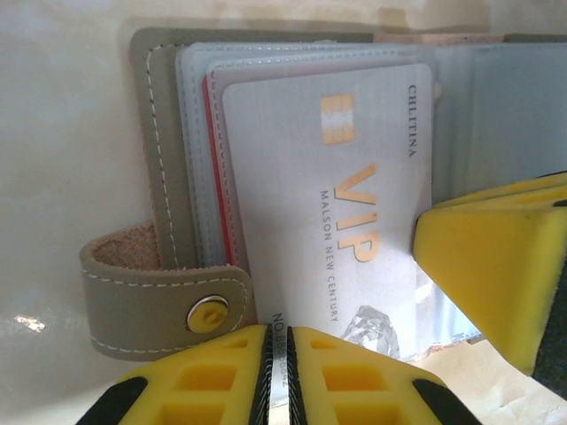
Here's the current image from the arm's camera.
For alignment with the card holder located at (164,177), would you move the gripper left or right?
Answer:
left
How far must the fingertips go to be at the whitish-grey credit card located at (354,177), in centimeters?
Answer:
4.8 centimeters
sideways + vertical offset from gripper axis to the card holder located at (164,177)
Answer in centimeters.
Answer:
left 2.7 centimeters; up 4.4 centimeters
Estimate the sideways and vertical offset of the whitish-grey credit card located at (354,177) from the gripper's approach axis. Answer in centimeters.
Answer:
right 1.9 centimeters; up 4.1 centimeters
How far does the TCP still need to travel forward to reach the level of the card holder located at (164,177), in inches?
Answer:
0.3 inches
